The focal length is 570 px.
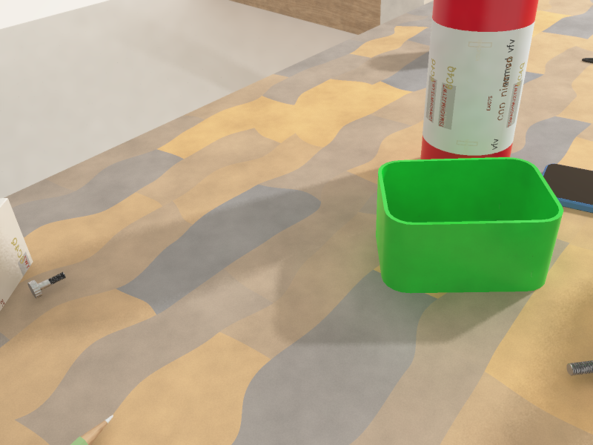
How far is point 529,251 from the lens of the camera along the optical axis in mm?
418

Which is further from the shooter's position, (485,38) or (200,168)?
(200,168)

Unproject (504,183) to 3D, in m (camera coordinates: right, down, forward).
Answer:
(0.180, -0.034, 0.493)

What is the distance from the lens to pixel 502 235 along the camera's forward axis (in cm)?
41.0

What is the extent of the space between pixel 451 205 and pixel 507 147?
94mm

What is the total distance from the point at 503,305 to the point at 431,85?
8.65 inches

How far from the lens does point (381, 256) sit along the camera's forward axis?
0.458 metres

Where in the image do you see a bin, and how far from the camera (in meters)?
(465, 243), 0.416 meters

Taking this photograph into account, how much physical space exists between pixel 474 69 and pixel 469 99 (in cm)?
2.7

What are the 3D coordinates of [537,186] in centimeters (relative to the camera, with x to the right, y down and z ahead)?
(19.3, -2.9, 46.0)

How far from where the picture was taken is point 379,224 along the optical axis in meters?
0.465

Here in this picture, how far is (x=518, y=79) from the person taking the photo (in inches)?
20.02

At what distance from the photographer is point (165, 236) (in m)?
0.523

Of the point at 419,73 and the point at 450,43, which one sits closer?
the point at 450,43

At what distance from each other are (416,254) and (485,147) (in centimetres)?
17.0

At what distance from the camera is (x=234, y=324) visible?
42.5 centimetres

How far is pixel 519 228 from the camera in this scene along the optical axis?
0.407m

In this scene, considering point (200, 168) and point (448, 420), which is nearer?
point (448, 420)

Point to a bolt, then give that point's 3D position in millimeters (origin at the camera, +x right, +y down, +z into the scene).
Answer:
(44, 284), at (-204, 50, 461)
